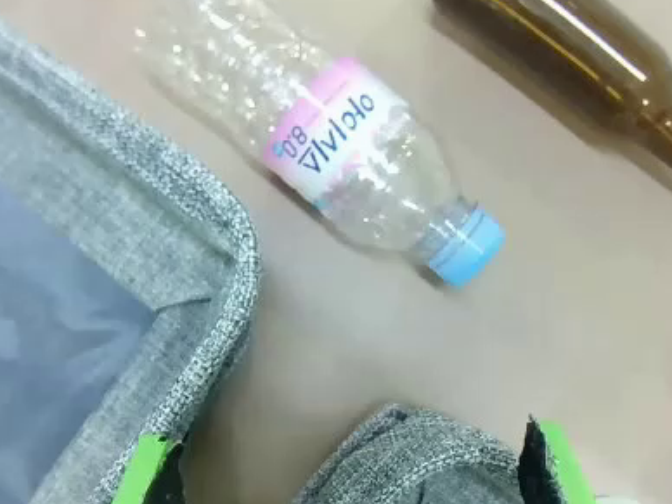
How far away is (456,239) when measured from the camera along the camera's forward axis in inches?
9.45

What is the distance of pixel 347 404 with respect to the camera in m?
0.26

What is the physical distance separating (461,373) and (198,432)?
0.382 ft

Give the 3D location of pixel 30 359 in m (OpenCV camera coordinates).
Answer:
(-0.126, 0.043, 0.235)

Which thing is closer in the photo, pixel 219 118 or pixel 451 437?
pixel 451 437

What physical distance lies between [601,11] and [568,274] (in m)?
0.13

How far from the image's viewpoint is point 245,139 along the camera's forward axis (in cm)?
27.2

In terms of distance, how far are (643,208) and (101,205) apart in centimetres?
26.0

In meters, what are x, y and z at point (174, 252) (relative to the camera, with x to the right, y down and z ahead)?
(-0.061, 0.000, 0.232)

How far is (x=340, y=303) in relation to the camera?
0.876ft

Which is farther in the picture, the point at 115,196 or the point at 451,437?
the point at 115,196

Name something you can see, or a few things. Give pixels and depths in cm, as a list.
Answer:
- Can basket (447,465): 17.2 cm

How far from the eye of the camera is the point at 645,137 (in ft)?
0.92

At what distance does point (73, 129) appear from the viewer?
18.6cm

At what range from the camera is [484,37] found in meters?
0.30

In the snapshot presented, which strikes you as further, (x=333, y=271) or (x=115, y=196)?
(x=333, y=271)

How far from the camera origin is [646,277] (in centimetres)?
29.5

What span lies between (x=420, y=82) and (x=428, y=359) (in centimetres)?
12.9
